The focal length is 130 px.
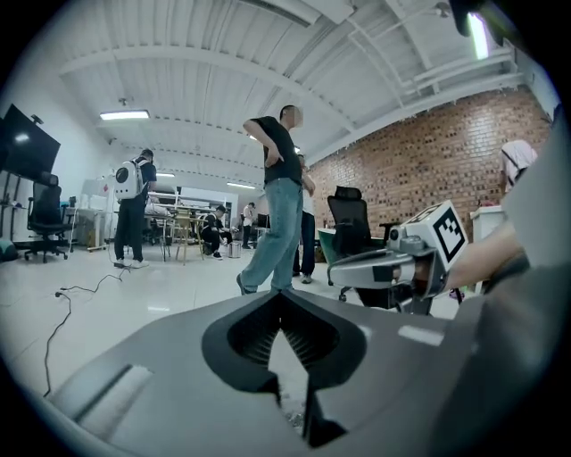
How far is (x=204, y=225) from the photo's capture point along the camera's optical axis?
2738 millimetres

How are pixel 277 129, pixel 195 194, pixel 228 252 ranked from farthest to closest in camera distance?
pixel 195 194 > pixel 228 252 > pixel 277 129

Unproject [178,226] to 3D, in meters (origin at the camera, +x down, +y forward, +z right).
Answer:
(-0.017, 4.523, -4.013)

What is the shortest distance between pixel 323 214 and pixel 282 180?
2.347m

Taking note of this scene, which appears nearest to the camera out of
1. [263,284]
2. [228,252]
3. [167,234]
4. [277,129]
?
[277,129]

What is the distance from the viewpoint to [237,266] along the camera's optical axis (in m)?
2.043

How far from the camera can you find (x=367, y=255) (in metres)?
0.186

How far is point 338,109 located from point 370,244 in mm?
2555

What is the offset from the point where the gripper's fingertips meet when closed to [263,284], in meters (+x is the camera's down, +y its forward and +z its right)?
(0.558, 1.246, -0.200)

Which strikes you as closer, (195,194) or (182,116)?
(182,116)

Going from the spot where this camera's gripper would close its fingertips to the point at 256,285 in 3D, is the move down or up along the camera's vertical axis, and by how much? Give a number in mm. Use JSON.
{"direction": "down", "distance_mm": 357}

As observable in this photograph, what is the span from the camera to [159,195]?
4.178 m

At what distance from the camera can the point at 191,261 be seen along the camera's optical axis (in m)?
1.971

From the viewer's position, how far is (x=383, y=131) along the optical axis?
1798 mm

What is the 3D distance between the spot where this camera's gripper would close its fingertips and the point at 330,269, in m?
0.076

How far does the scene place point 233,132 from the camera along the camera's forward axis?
9.072ft

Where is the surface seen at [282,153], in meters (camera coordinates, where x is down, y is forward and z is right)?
(-0.544, 0.921, 0.005)

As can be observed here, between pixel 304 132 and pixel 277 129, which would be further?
pixel 304 132

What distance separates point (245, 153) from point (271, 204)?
3695 millimetres

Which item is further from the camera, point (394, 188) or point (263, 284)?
point (394, 188)

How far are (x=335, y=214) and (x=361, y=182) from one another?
56.44 inches

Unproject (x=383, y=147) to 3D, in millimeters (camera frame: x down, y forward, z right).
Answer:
(-1396, 1844, 1787)

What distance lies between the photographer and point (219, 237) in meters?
2.709

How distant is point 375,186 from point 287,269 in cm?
210.7

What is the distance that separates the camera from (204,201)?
5181mm

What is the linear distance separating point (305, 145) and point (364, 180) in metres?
1.906

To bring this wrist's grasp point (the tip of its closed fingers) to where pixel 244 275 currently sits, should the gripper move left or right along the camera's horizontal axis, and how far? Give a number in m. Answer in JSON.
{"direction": "left", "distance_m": 0.275}
